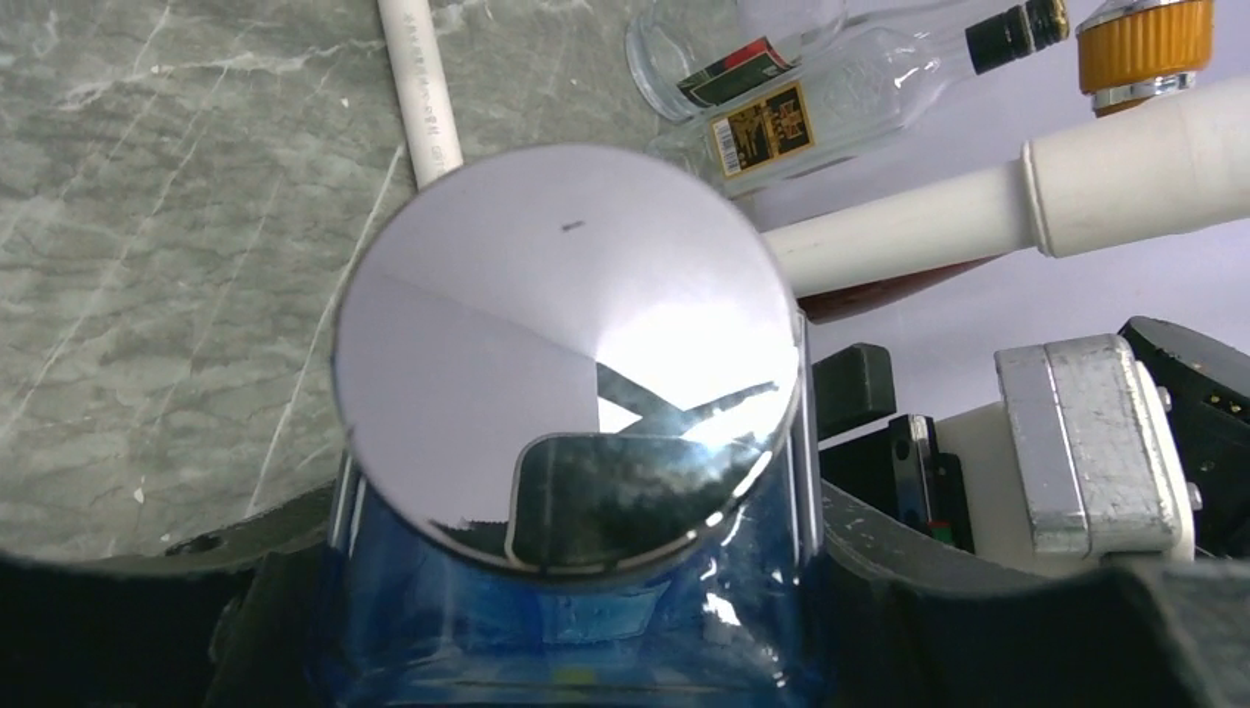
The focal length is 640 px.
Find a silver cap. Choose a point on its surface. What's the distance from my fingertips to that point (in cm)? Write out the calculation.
Where the fingertips would meet: pixel (597, 433), depth ≈ 14.9 cm
Silver cap: pixel (566, 339), depth ≈ 6.9 cm
Ahead = object depth - fingertip depth = 6.9 - 14.9 = -8.0 cm
Right of the fingertips ≈ 0.0 cm
Down from the fingertips ≈ -1.9 cm
Total distance = sqrt(ahead^2 + right^2 + down^2) = sqrt((-8.0)^2 + 0.0^2 + (-1.9)^2) = 8.2 cm
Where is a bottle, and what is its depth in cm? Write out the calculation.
Pixel: (830, 109)
Opposite edges: (836, 41), (888, 139)
Size in the image = sqrt((888 - 836)^2 + (139 - 41)^2) = 111 px
True size ≈ 7.5 cm
Depth = focal length * true size / size in the image = 640 * 7.5 / 111 = 43.2 cm
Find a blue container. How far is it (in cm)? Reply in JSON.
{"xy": [580, 561], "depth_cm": 6.3}
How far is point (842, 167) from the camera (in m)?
0.659
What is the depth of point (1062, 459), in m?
0.122
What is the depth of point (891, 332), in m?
0.618
